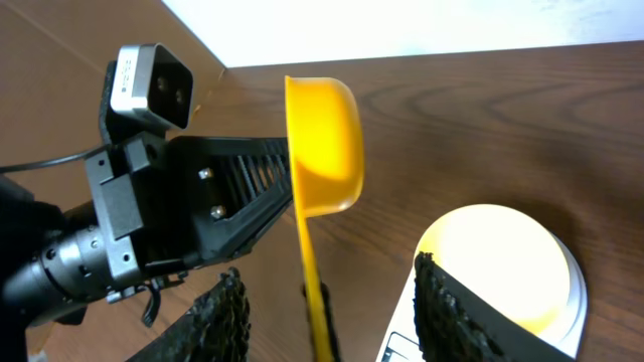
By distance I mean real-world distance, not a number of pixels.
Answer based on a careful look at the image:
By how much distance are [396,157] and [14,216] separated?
416 mm

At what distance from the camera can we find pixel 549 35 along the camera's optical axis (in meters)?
0.426

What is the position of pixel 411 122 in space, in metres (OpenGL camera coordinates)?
(0.140, 0.087, -0.497)

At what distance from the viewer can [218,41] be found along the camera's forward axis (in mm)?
816

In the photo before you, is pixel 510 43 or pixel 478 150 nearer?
pixel 478 150

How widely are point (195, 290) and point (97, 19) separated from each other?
0.596 meters

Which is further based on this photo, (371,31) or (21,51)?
(21,51)

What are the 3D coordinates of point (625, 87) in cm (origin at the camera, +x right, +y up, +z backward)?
(34.5, 10.3, -36.5)

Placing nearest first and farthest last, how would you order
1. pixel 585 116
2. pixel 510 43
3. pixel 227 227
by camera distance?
1. pixel 227 227
2. pixel 585 116
3. pixel 510 43

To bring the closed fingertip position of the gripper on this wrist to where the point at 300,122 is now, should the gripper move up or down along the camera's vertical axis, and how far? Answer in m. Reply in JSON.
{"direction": "up", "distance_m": 0.058}

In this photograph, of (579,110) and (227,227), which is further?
(579,110)

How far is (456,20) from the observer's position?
1.535ft

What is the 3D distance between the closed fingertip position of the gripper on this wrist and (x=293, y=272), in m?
0.390

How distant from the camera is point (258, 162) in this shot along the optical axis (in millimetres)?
177

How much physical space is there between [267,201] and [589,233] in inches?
13.04

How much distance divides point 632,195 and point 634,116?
0.095 meters

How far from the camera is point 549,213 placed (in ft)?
1.124

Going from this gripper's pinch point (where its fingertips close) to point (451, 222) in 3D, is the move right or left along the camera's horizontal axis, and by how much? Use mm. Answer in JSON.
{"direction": "right", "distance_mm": 127}

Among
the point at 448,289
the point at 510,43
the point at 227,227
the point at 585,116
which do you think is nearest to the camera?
the point at 448,289

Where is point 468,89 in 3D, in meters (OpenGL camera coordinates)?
(0.216, 0.130, -0.471)

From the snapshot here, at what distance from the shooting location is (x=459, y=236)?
1.050 feet

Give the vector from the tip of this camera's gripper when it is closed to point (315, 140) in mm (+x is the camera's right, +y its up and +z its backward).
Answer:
(-1, 50, -35)

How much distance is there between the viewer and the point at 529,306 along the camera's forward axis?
260 millimetres

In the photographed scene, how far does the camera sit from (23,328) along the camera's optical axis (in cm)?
17.8

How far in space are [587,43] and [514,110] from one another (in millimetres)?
123

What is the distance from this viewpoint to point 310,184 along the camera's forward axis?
13.1 cm

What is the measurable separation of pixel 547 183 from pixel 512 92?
143 millimetres
